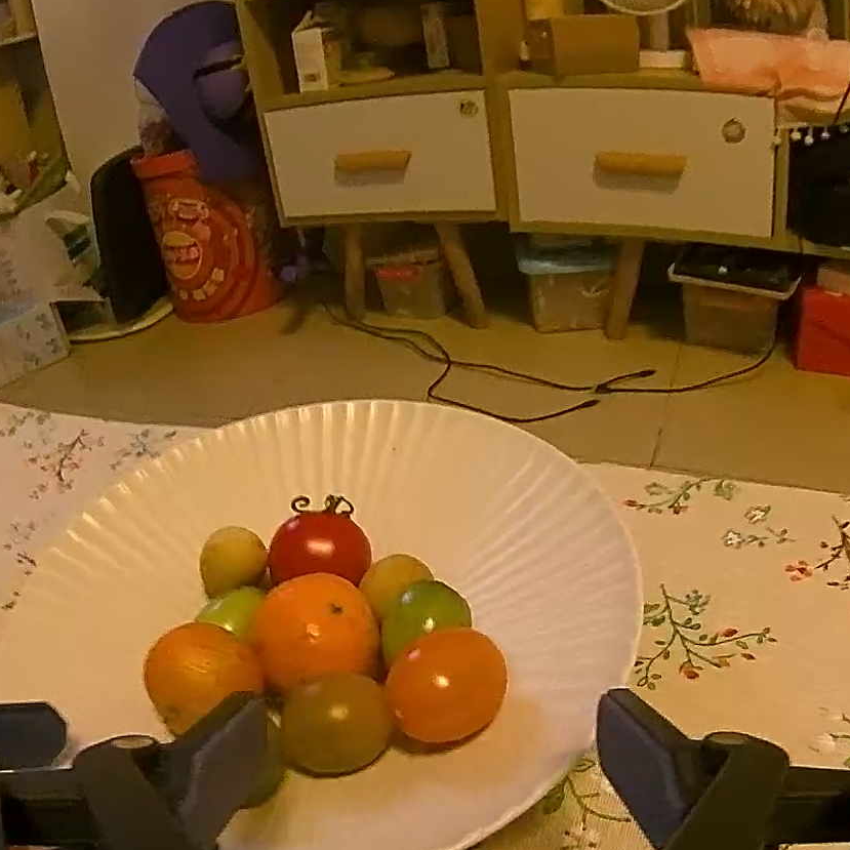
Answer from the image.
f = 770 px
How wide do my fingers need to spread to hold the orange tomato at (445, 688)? Approximately 3.2cm.
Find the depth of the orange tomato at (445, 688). Approximately 19.5cm.
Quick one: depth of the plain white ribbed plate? Approximately 27.0cm.
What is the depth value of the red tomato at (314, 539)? Approximately 25.6cm.
